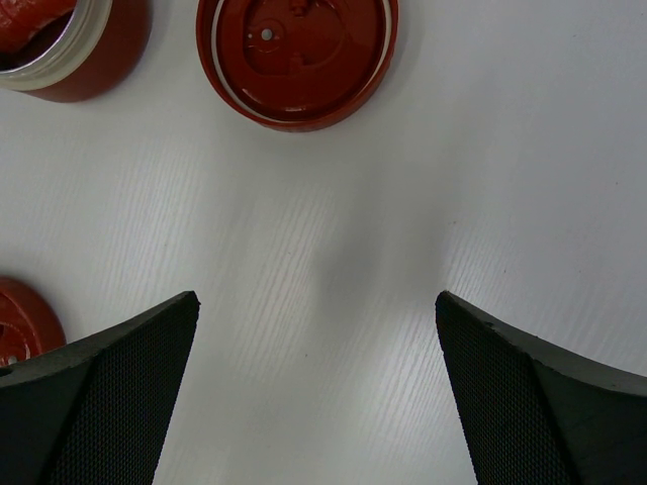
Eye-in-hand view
Along the line the hand is pointing, how far ahead of the fingertips does the red round lid at (30, 327) lie?
Answer:
Approximately 0.047 metres.
left or right of the gripper, the red round lid at (30, 327)?
Answer:
Looks like left.
